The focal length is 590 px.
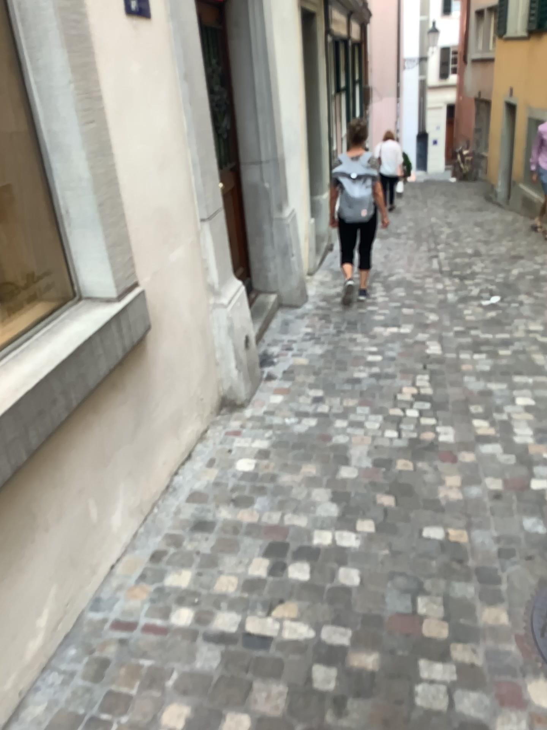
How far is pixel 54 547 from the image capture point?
1827 millimetres

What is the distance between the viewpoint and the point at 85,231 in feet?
7.02

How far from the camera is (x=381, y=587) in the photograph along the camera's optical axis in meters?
2.06

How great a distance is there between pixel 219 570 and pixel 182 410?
0.98 m

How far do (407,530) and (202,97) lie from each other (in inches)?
94.1

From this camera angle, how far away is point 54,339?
1.91m

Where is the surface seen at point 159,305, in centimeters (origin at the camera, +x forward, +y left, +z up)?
(261, 49, 23)

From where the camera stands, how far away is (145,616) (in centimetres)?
196

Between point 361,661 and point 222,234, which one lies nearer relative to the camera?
point 361,661

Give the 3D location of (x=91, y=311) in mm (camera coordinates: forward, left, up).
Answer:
(2127, 647, 165)

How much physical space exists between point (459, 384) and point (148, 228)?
6.96 feet

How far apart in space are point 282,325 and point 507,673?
3368 millimetres

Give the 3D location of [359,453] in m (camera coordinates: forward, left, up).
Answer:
(2.92, -0.43, -0.47)

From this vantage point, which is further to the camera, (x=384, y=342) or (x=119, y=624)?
(x=384, y=342)

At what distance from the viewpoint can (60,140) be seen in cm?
202

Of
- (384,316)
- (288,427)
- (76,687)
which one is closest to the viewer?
(76,687)

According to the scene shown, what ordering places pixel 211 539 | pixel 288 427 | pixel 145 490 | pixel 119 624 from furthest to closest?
pixel 288 427 > pixel 145 490 > pixel 211 539 > pixel 119 624

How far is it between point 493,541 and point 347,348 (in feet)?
7.17

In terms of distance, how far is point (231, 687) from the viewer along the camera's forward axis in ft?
5.58

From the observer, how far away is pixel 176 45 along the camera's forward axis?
273 cm

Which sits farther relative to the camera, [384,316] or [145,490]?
[384,316]

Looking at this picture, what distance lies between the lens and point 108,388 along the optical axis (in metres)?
2.15

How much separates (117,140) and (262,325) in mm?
2752
